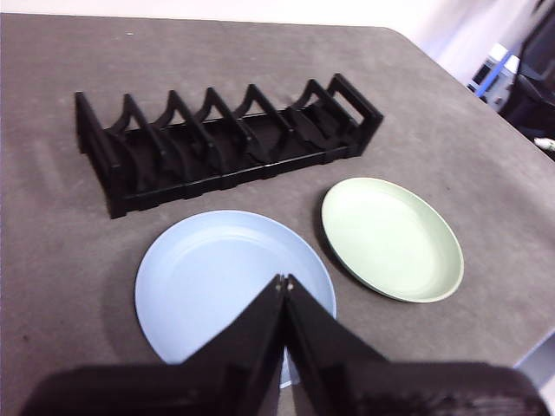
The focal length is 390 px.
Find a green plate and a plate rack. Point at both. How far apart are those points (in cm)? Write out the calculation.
Green plate: at (392, 237), depth ≈ 54.1 cm
Plate rack: at (227, 139), depth ≈ 52.7 cm
Offset in the image plane ≈ 26.0 cm
Depth offset = 54.1 - 52.7 = 1.4 cm
Distance = sqrt(offset in the image plane^2 + depth offset^2) = sqrt(26.0^2 + 1.4^2) = 26.0 cm
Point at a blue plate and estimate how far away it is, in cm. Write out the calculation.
Position in the image: (227, 287)
Edges: (134, 303), (315, 252)
Span in pixels = sqrt((315 - 134)^2 + (303 - 252)^2) = 188 px
Actual span ≈ 19.5 cm
Distance = focal length * actual span / span in pixels = 390 * 19.5 / 188 = 40.5 cm
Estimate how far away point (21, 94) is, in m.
0.501
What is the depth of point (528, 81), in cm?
139.5
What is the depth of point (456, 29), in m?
1.319
